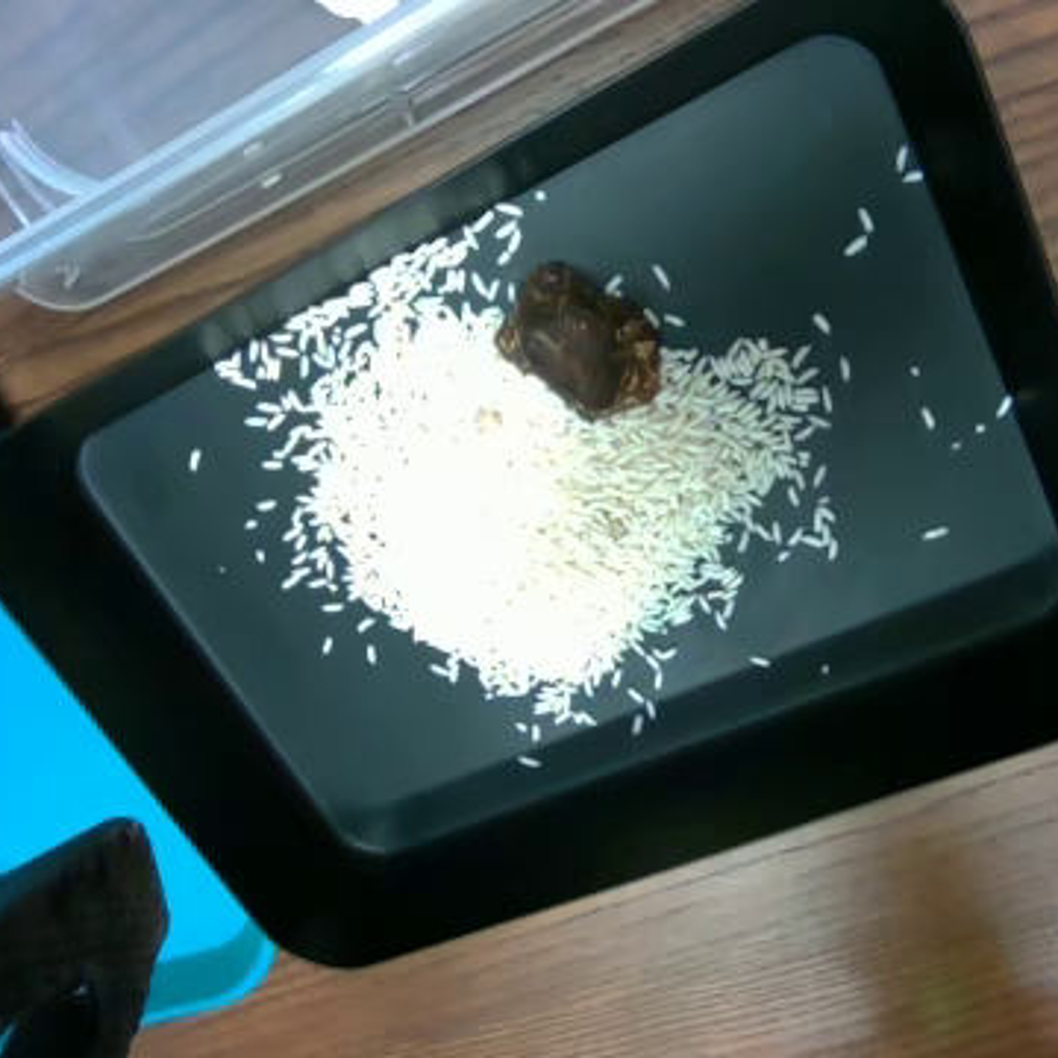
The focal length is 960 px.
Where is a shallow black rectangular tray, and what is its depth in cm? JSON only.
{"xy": [362, 886], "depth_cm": 32.0}
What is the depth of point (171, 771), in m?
0.282
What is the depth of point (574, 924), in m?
0.334
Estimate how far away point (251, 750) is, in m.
0.309
